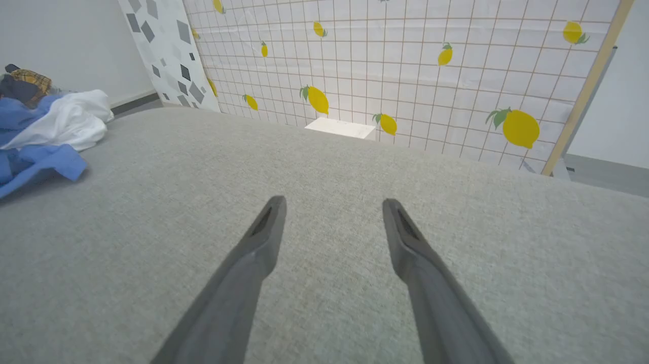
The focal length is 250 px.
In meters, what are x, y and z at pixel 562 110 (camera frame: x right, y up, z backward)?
(0.529, 0.158, -0.537)

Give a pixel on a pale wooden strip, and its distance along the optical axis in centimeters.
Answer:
(589,87), 49.3 centimeters

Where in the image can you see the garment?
[61,127]

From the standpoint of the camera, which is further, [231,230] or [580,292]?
[231,230]

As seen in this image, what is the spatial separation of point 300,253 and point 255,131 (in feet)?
0.702

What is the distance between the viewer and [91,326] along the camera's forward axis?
12.1cm

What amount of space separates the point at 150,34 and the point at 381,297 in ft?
5.050

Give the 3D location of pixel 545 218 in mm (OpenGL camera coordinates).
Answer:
(147, -25, -163)

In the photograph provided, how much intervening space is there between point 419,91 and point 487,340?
28.45 inches

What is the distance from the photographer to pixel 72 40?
4.437ft

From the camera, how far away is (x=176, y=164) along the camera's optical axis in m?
0.254

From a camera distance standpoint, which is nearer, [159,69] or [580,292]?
[580,292]

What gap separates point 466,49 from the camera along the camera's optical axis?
0.575 meters

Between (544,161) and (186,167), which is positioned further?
(544,161)

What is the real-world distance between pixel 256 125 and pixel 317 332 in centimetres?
28.0

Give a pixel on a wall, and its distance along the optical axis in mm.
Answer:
(405, 61), 658 mm

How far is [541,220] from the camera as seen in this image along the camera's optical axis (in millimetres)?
160

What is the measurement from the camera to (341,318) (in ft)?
0.380

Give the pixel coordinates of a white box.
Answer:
[339, 128]

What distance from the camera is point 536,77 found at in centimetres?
53.3

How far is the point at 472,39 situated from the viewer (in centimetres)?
55.6
